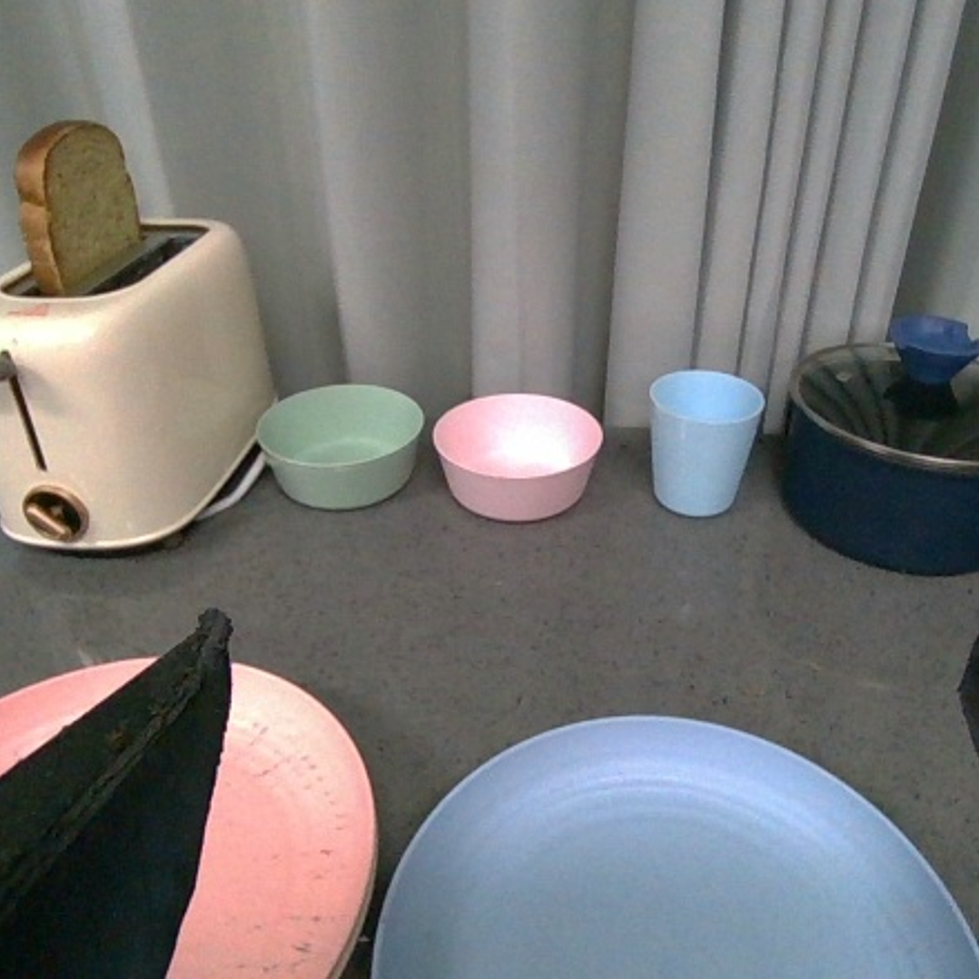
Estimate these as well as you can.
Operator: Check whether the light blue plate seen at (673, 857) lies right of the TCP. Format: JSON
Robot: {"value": true}
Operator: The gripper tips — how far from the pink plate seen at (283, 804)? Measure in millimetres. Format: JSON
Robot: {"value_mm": 345}
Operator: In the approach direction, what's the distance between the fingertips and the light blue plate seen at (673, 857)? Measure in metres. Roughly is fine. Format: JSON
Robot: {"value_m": 0.17}
